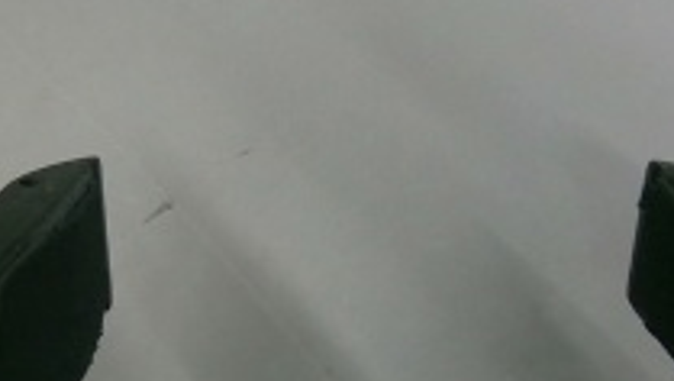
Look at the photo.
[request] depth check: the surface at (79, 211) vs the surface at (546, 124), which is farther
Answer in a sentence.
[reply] From the camera's viewpoint, the farther of the surface at (79, 211) and the surface at (546, 124) is the surface at (546, 124).
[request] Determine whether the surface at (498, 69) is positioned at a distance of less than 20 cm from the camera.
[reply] yes
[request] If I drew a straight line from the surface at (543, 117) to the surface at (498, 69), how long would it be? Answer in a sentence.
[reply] The surface at (543, 117) and the surface at (498, 69) sit about 1.3 cm from each other.
